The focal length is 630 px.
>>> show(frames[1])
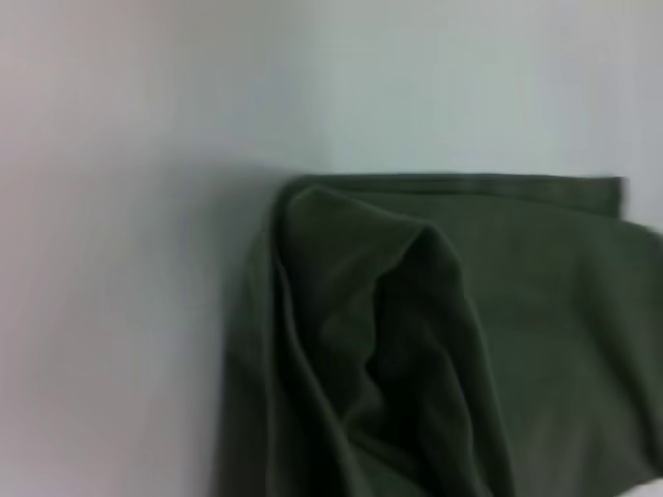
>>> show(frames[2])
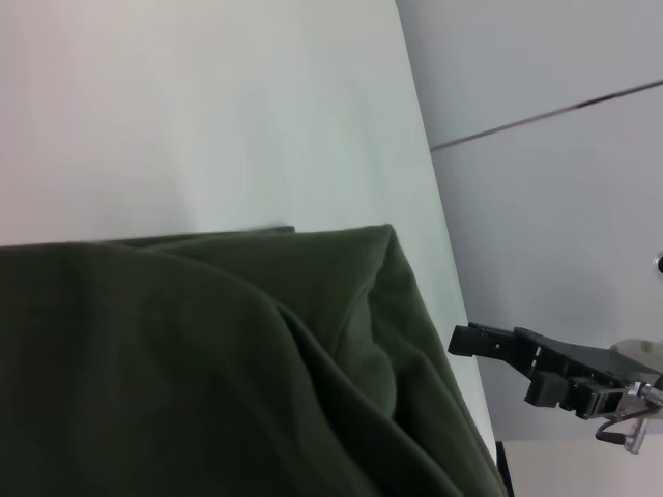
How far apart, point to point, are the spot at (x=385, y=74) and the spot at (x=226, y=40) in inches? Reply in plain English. As the crow flies, the spot at (x=385, y=74) to the spot at (x=226, y=40) is 11.4 in.
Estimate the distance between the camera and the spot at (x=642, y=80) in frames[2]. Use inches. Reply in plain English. The distance between the lens and the spot at (x=642, y=80) in frames[2] is 26.5 in.
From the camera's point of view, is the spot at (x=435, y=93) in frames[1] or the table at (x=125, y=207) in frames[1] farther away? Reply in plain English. Checking the table at (x=125, y=207) in frames[1] against the spot at (x=435, y=93) in frames[1], the farther from the camera turns out to be the spot at (x=435, y=93) in frames[1].
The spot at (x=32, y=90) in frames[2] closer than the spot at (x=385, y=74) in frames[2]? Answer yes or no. yes
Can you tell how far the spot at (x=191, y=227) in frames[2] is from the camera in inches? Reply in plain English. The depth of the spot at (x=191, y=227) in frames[2] is 14.5 in.
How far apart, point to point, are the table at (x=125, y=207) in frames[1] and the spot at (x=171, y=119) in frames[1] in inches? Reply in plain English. Taking depth into account, the table at (x=125, y=207) in frames[1] and the spot at (x=171, y=119) in frames[1] are 1.7 in apart.
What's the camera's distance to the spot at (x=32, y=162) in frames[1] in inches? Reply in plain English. Looking through the camera, the spot at (x=32, y=162) in frames[1] is about 8.9 in away.
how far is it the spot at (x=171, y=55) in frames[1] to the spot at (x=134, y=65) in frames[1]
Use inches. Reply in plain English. Straight-line distance, the spot at (x=171, y=55) in frames[1] to the spot at (x=134, y=65) in frames[1]: 0.7 in.
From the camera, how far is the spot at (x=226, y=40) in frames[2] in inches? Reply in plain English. The depth at the spot at (x=226, y=40) in frames[2] is 17.3 in.
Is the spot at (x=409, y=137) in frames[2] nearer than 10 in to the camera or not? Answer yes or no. no
